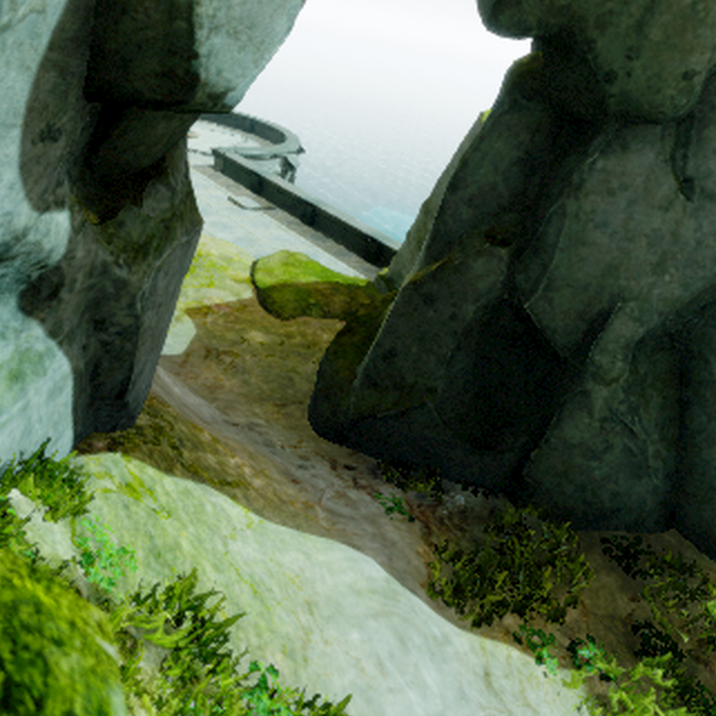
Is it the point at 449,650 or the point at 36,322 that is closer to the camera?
the point at 36,322

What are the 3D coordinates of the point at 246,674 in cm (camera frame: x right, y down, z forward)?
(-85, 231, 583)

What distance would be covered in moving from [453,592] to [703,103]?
6859 millimetres

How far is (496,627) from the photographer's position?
9537mm

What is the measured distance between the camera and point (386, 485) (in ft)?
37.3

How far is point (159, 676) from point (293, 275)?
13.7 meters

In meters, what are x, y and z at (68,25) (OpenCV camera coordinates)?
(-1.69, -1.94, 3.84)

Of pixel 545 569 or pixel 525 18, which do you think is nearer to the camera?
pixel 525 18

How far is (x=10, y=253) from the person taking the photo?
4.68 metres

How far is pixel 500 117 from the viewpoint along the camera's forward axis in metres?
10.1

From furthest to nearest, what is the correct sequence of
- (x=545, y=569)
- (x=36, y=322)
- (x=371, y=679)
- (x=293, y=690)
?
(x=545, y=569)
(x=371, y=679)
(x=293, y=690)
(x=36, y=322)

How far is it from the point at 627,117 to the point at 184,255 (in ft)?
19.3

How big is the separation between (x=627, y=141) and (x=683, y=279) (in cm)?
210

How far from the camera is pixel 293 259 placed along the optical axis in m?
19.3

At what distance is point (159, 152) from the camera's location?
6248 millimetres

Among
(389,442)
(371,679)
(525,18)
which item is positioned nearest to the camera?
(371,679)

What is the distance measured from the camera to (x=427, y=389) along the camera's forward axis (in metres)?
11.0

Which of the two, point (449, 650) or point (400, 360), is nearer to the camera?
point (449, 650)

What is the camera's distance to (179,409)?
9436 mm

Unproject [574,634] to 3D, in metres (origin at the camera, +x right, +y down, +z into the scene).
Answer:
(2.81, 3.49, 10.21)

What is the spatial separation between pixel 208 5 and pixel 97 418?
4.24m

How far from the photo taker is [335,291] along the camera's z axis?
17.9 meters

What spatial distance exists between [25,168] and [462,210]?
7378 mm
